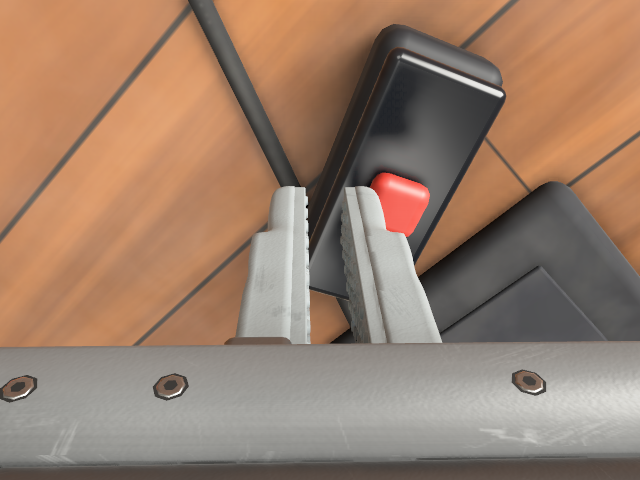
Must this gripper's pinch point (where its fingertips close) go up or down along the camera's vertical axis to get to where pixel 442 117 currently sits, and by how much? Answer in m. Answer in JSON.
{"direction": "up", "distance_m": 0.033}

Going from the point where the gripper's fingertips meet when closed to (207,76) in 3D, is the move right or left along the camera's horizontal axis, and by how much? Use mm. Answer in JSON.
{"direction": "left", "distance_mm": 44}

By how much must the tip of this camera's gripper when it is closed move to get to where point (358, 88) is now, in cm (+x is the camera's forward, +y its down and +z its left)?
(1.9, -4.6, -1.3)

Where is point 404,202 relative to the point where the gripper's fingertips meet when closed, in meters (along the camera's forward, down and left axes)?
(0.013, -0.005, -0.028)

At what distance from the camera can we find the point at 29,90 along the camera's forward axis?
0.19 meters

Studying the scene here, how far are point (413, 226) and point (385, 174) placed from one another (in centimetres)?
2.2

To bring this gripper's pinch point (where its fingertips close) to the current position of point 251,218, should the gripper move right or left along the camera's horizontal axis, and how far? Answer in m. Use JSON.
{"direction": "left", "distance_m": 0.032}

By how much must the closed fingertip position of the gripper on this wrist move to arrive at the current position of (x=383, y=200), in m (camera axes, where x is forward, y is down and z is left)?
(0.012, -0.005, -0.021)

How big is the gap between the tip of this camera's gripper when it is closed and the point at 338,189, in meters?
0.02

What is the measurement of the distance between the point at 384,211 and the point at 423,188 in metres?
0.02

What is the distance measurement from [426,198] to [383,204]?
0.61 inches

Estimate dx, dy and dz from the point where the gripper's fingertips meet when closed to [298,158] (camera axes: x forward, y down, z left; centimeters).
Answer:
(4.7, -2.6, 1.0)

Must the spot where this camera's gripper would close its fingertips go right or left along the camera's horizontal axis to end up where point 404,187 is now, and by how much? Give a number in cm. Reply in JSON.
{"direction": "right", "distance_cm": 2.8}

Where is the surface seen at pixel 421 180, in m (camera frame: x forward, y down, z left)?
(0.182, -0.022, -0.037)

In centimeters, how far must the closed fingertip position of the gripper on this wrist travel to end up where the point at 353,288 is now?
4.1

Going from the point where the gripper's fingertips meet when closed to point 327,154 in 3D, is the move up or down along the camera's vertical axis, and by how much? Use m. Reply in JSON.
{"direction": "up", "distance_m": 0.027}

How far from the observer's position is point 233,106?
0.651 ft

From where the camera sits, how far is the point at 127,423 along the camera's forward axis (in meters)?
0.07

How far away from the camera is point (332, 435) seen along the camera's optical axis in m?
0.06

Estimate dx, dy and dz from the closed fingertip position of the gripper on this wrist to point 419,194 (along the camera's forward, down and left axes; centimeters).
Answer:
(1.3, -0.7, -3.3)
